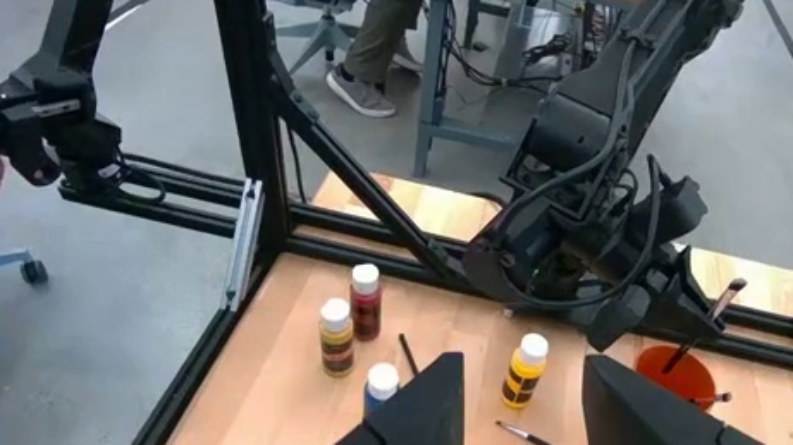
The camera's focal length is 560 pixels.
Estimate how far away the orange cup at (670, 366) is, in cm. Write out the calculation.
Actual size ≈ 7.7 cm
Edges: (643, 350), (714, 392)
Size in pixels = √((714 − 643)² + (392 − 350)²) = 82 px
Depth = focal length × actual size ÷ size in pixels = 560 × 7.7 ÷ 82 = 52.6 cm
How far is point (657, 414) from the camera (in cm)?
7.8
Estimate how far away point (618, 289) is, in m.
0.446
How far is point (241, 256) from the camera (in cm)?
63.8
